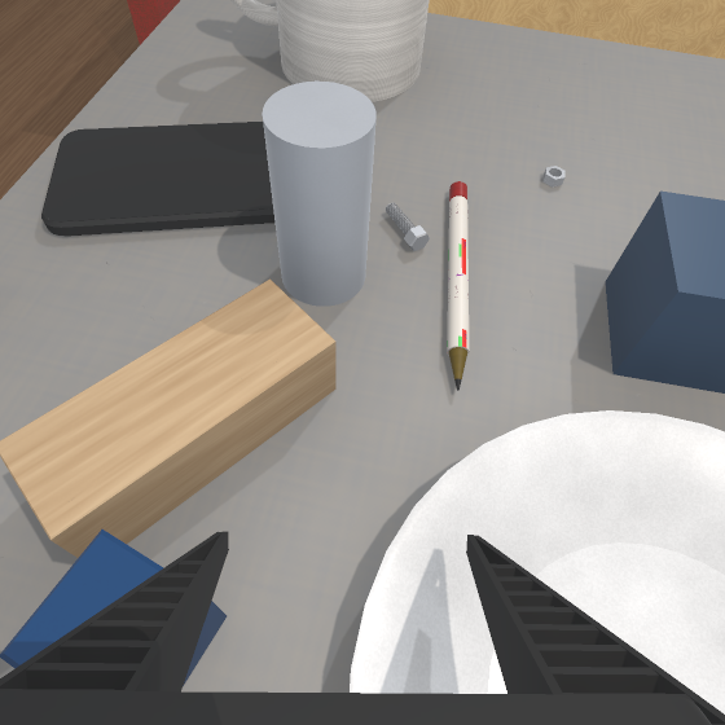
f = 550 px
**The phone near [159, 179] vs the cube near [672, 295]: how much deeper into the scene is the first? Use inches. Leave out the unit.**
3.1

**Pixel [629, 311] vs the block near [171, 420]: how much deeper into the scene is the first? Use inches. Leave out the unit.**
1.9

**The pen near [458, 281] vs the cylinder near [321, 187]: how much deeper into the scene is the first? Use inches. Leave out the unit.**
2.0

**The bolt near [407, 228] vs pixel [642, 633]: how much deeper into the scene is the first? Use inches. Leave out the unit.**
3.4

